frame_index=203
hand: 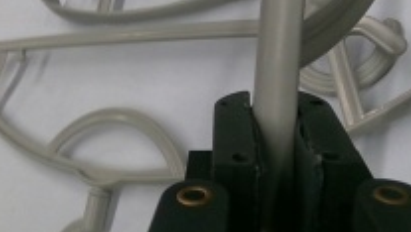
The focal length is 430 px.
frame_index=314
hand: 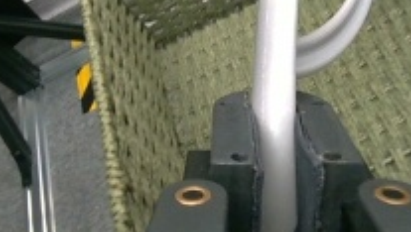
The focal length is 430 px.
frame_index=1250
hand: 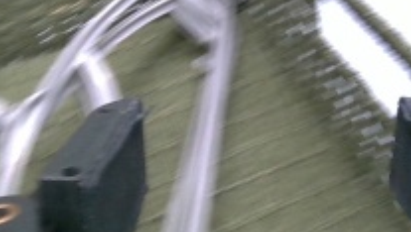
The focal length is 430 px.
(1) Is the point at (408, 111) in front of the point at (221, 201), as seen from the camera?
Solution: Yes
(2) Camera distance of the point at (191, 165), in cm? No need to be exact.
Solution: About 28 cm
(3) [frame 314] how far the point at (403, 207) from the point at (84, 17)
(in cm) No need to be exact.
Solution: About 22 cm
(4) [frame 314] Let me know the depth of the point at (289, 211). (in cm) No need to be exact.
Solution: About 9 cm
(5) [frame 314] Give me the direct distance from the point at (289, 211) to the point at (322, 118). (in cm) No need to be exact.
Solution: About 2 cm
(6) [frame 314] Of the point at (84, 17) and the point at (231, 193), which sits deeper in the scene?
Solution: The point at (84, 17)
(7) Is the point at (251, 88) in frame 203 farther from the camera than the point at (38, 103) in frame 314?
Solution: No
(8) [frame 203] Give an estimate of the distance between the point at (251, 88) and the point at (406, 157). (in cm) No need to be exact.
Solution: About 9 cm
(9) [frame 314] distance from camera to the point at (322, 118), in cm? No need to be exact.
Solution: About 9 cm
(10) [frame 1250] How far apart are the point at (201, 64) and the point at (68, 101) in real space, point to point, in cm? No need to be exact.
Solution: About 10 cm
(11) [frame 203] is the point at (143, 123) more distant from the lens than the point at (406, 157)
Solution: Yes
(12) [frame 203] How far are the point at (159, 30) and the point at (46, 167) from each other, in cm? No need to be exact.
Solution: About 13 cm
